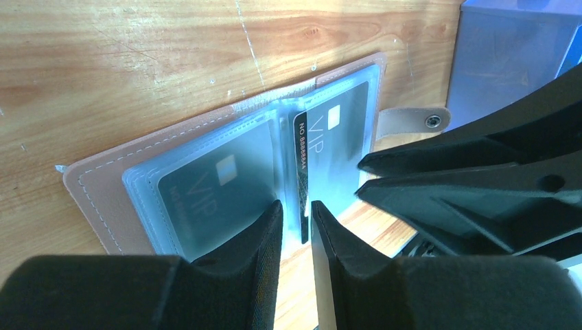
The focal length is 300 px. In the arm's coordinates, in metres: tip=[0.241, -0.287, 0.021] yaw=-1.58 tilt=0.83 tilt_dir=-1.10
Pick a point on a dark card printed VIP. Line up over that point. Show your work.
Dark card printed VIP: pixel (217, 192)
Where the gripper would land: (293, 204)
Offset right in the image ~ -0.039 m
Offset up in the image ~ 0.025 m
Image right, in the arm's axes = (cos(yaw), sin(yaw)) = (cos(-1.58), sin(-1.58)) = (-0.009, -1.000)
Image up, in the arm's axes = (-sin(yaw), cos(yaw)) = (1.000, -0.009)
Move = offset right * image right + offset up * image up = -0.039 * (-0.009, -1.000) + 0.025 * (1.000, -0.009) = (0.025, 0.039) m
New position = tip + move = (0.241, -0.287) + (0.025, 0.039) = (0.266, -0.248) m
Length of the move = sqrt(0.025**2 + 0.039**2) = 0.046 m
Lined up before moving (within 0.02 m)? 0.046 >= 0.02, so no
